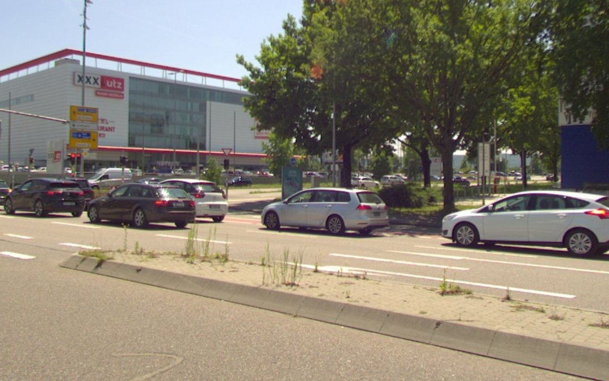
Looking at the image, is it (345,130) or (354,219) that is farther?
(345,130)

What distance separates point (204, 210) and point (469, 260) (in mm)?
12140

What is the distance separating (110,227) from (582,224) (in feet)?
45.3

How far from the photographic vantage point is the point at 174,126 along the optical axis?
59.2 metres

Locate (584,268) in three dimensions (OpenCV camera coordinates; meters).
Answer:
(5.12, 1.39, 10.60)

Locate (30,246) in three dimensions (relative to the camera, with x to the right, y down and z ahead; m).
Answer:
(-5.70, 1.13, 11.68)

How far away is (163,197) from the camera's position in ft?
57.2

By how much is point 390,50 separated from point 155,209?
39.0 ft

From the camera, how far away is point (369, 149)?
141 ft

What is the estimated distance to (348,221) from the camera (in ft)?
55.2

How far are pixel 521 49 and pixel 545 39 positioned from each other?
286cm

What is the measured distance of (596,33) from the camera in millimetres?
20343

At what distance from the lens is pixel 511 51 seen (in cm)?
2586

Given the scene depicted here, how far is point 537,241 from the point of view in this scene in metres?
13.3

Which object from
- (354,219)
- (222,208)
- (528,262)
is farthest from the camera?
(222,208)

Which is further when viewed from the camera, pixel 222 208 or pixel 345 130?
pixel 345 130

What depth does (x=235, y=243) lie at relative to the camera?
14.0 m

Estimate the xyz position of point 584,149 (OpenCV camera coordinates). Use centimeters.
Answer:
(1772, -260, 3627)

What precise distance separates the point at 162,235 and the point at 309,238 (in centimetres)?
415

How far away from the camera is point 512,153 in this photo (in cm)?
7076

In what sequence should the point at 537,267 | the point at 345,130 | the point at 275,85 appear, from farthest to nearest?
the point at 275,85, the point at 345,130, the point at 537,267

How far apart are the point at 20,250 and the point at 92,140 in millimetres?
28958

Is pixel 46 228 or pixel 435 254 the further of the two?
pixel 46 228
